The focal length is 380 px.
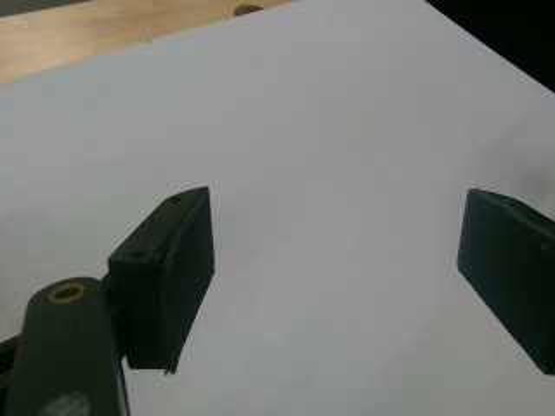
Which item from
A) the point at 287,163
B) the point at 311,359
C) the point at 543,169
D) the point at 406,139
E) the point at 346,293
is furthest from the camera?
the point at 543,169

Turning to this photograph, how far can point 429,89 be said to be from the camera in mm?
405

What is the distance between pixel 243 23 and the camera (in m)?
0.394

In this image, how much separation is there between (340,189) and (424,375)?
0.472ft

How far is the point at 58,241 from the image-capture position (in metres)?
0.232

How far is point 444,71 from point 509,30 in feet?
0.810

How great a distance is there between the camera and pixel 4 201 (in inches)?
9.40

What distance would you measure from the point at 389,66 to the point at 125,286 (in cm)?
41.2

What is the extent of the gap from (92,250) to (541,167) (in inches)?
16.45

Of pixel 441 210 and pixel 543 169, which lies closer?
pixel 441 210

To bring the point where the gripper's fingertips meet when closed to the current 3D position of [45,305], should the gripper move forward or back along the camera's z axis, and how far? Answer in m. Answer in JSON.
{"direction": "back", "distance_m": 0.045}

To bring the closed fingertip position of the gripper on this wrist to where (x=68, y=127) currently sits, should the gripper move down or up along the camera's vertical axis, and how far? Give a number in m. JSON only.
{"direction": "up", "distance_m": 0.060}

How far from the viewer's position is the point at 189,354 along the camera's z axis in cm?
21.1

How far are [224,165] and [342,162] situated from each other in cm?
9.9

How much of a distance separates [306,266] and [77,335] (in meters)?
0.204

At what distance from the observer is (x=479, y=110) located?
1.329 ft

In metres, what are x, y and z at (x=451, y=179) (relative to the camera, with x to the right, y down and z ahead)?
(0.159, -0.026, 0.335)

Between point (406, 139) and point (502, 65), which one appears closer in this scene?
point (406, 139)

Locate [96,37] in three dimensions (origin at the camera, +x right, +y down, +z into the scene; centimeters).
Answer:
(-17.2, -16.2, 36.6)

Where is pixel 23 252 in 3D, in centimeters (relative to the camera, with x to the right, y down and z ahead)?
(-14.6, 2.6, 22.4)

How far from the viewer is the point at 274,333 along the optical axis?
0.741ft

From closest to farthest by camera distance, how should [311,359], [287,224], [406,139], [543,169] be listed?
[311,359] < [287,224] < [406,139] < [543,169]

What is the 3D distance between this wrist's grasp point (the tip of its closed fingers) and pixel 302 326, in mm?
141

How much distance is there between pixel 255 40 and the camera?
38.2cm

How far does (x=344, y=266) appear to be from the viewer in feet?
0.858

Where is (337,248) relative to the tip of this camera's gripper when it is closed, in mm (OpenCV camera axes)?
(27, 27, 157)

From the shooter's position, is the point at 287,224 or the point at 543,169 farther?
the point at 543,169
